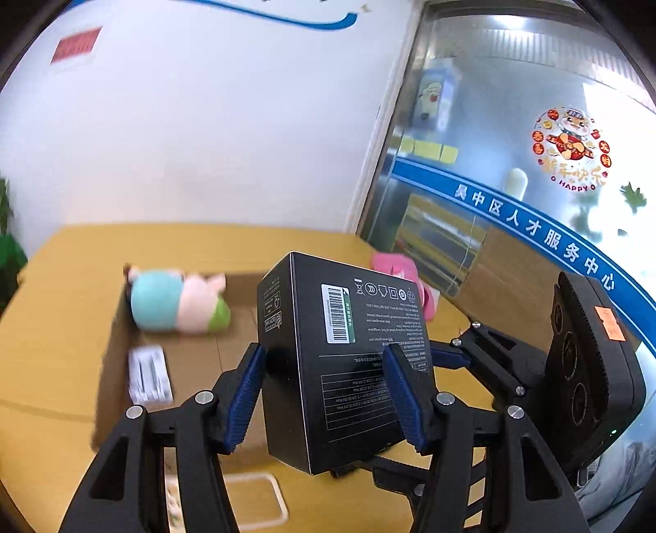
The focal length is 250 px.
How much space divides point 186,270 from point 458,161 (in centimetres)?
102.6

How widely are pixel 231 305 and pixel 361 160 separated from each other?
36.05 inches

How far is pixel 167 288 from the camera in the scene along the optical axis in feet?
1.18

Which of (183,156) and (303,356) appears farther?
(183,156)

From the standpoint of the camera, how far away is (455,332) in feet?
2.29

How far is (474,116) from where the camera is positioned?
705mm

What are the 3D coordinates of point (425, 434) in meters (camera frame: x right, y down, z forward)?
(0.033, 0.049, 0.066)

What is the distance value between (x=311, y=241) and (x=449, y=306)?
1.970ft

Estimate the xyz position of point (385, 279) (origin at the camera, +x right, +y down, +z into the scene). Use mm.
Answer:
(38, -2, 154)

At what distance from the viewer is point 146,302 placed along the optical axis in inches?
13.11

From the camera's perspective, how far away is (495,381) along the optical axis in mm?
133

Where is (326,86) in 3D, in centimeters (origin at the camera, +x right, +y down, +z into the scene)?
(0.8, -80.7, 80.3)

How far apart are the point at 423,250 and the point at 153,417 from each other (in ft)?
3.57

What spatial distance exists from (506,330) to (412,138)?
91.8 cm

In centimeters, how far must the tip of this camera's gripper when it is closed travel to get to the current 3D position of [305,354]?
2.5

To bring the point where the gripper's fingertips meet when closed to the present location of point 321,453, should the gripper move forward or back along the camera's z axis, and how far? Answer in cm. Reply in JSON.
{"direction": "back", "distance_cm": 3.8}

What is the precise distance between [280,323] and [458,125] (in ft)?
3.61

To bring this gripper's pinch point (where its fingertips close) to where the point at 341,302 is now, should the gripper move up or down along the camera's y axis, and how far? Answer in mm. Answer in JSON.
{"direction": "up", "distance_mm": 25}

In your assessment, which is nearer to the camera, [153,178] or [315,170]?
[153,178]

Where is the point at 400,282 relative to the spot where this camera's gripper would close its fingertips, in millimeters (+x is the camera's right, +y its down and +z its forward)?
(51, -35, 32)

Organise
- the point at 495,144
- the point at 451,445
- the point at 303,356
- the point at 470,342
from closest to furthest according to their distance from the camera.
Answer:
1. the point at 451,445
2. the point at 303,356
3. the point at 470,342
4. the point at 495,144

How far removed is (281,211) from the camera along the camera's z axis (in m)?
1.05

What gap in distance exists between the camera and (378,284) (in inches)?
5.85

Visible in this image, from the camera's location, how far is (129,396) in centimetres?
26.0

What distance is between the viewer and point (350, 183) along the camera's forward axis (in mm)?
1124

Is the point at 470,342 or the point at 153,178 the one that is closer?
the point at 470,342

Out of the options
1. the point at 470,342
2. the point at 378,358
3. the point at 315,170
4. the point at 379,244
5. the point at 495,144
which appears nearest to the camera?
the point at 378,358
